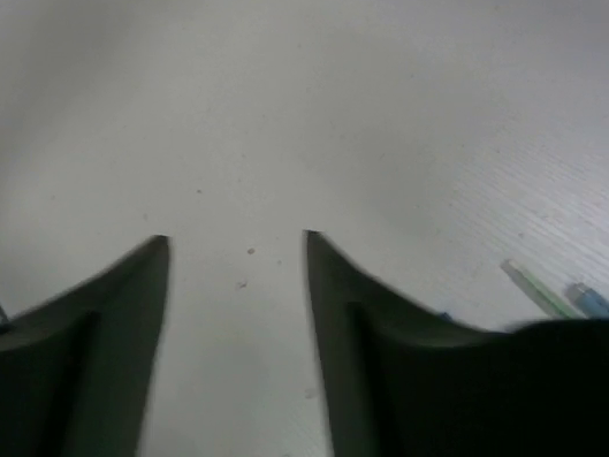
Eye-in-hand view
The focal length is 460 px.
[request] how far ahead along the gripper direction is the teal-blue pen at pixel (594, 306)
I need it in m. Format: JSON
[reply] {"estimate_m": 0.027}
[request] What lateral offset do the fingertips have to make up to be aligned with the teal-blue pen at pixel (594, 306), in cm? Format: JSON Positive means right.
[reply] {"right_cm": 19.7}
